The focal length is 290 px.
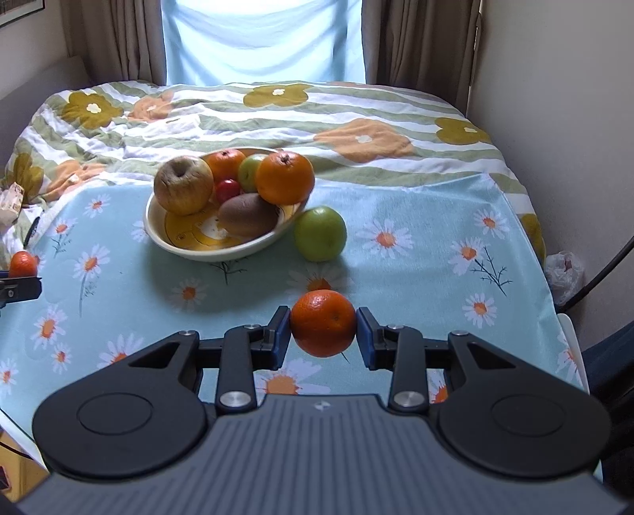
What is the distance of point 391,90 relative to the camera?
1.16 metres

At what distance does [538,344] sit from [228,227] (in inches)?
13.56

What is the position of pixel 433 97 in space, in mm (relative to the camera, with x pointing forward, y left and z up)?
(1197, -529, 688)

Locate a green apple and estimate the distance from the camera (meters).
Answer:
[320,234], 0.274 meters

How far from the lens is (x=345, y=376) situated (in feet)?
0.72

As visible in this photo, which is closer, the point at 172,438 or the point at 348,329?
the point at 172,438

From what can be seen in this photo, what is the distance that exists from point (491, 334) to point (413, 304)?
0.279ft

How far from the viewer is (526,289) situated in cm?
26.9

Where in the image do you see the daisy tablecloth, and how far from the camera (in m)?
(416, 277), 0.288 m

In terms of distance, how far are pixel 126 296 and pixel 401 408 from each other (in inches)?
12.08

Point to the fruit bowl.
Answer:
(206,251)

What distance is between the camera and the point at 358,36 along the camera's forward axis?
1.26m

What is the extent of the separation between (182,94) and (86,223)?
996 mm

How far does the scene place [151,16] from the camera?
39.82 inches

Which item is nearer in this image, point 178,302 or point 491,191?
point 178,302

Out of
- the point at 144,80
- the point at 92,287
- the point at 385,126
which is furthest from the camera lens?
the point at 144,80

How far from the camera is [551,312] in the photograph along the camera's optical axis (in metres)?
0.23

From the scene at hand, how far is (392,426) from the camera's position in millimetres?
49

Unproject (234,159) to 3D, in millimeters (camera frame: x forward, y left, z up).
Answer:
(350, 108, 106)

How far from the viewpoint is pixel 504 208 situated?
0.35 m
